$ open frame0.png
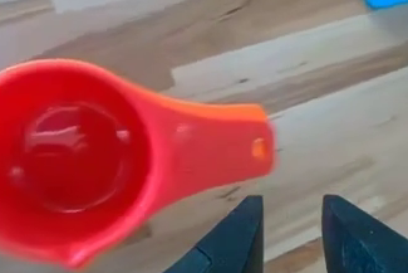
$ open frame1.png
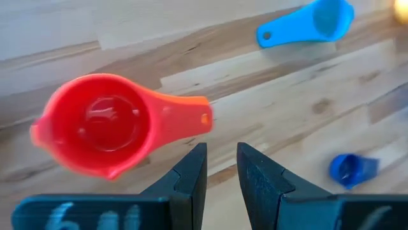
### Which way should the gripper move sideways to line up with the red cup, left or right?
Left

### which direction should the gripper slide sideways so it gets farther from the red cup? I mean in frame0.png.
Right

